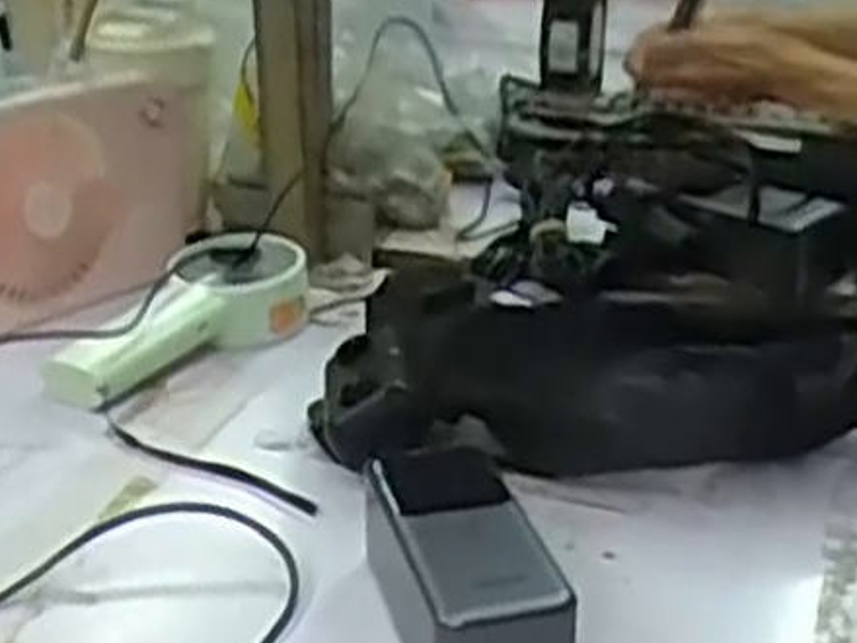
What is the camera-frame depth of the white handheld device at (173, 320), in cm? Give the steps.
Edge pixels: (40, 372), (308, 273)
True span across the view ~ 15.9 cm
Span in the image = sqrt((308 - 40)**2 + (372 - 273)**2) = 286 px
Focal length ~ 1460 px
Depth = focal length * true span / span in the image = 1460 * 15.9 / 286 = 81.2 cm
